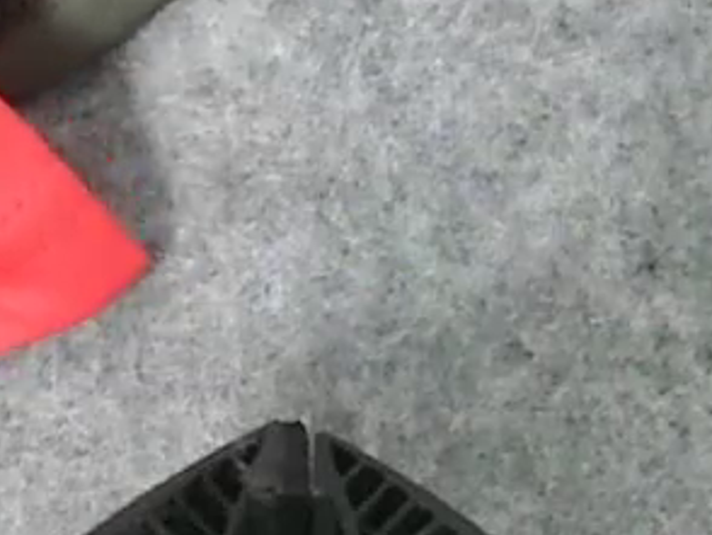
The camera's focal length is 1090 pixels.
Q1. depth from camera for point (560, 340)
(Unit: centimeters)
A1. Somewhere near 13.7 centimeters.

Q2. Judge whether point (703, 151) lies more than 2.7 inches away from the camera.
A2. Yes

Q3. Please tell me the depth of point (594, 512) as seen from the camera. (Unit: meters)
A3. It's about 0.134 meters away.

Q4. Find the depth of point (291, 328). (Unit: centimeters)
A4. 13.9 centimeters or so.

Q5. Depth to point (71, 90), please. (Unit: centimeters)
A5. That's 14.4 centimeters.

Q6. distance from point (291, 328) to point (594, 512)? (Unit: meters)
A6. Around 0.044 meters, point to point.

